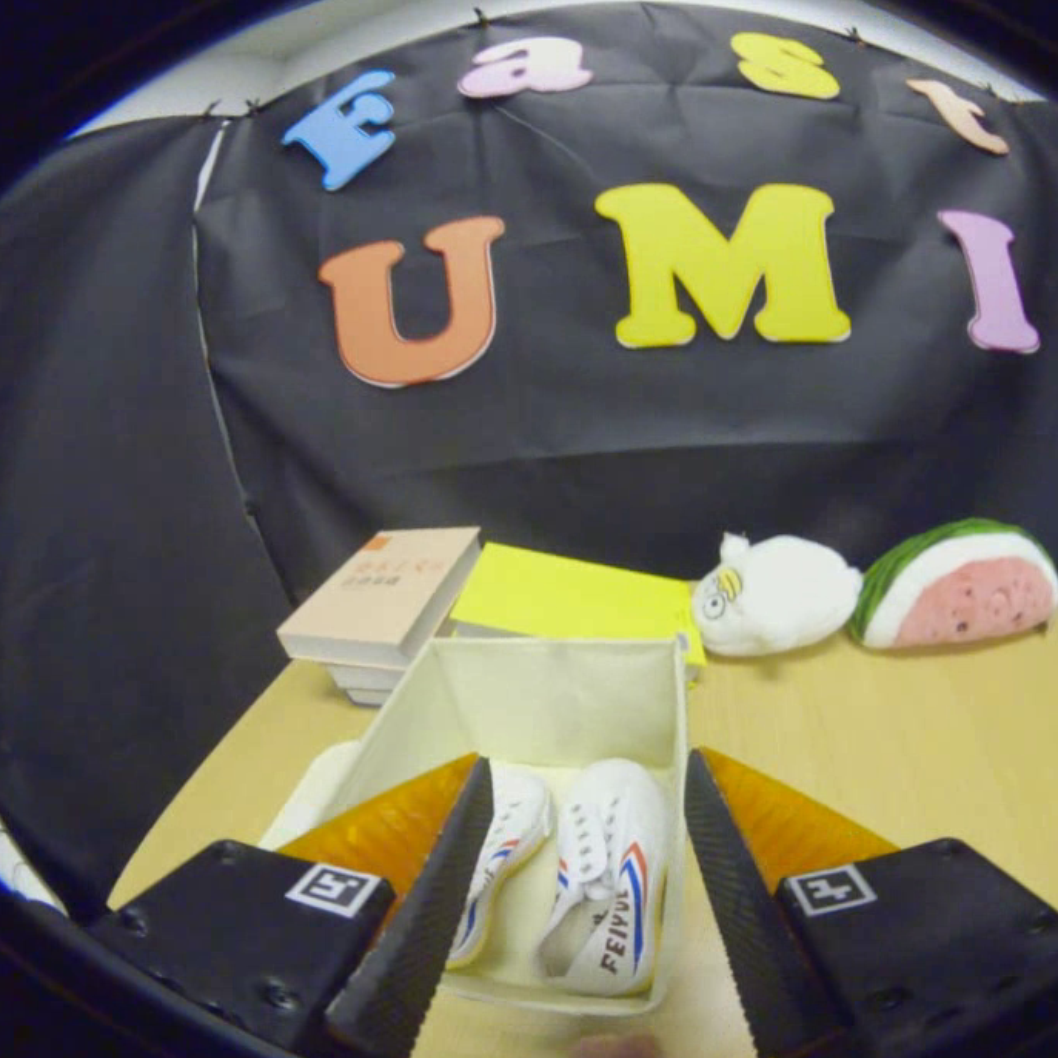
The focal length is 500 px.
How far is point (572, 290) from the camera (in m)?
0.608
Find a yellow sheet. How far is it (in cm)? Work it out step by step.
Location: (573, 595)
Endpoints: (467, 582), (693, 624)
Apparent size = √((693 - 467)² + (624 - 582)²) = 230 px
Real size ≈ 25.3 cm
Depth = focal length × real size / apparent size = 500 × 25.3 / 230 = 55.0 cm
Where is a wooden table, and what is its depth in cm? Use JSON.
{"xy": [950, 776], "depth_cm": 31.4}
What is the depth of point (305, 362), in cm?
66.0
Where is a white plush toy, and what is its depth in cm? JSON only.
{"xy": [776, 595], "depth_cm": 48.2}
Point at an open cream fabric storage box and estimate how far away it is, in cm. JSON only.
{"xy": [535, 692], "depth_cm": 35.3}
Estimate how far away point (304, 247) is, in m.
0.551
